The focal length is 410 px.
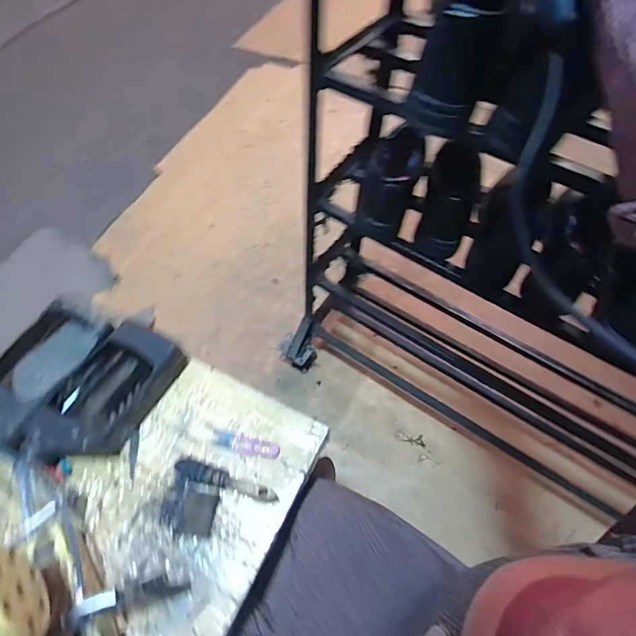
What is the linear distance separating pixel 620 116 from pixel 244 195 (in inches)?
56.60

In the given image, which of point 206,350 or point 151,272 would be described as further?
point 151,272

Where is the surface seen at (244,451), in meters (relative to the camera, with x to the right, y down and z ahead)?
(-0.105, 0.189, 0.582)

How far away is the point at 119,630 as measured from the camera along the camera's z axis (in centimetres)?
47.1

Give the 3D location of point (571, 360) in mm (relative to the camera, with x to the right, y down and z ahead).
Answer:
(497, 82, 804)

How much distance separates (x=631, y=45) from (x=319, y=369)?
3.447 ft

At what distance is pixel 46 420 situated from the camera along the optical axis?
1.803 ft

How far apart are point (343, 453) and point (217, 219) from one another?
3.066ft

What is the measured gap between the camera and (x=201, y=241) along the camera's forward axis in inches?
57.51

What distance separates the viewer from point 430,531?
965 mm

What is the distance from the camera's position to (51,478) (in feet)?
1.828

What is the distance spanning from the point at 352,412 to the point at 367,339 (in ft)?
0.751

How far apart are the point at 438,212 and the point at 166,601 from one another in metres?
0.677

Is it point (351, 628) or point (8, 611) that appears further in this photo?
point (351, 628)

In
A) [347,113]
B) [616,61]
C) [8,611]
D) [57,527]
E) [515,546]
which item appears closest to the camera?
[616,61]

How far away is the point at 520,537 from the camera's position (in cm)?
102.3

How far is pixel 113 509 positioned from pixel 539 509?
3.194 feet

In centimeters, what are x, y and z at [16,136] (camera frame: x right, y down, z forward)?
(-129.8, -78.2, 176.7)

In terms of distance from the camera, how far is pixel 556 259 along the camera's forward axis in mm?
705

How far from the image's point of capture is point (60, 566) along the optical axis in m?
0.459

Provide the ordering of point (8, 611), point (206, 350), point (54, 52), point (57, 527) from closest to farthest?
1. point (8, 611)
2. point (57, 527)
3. point (206, 350)
4. point (54, 52)

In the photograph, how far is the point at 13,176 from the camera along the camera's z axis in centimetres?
166.4

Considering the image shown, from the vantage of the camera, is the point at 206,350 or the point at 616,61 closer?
the point at 616,61
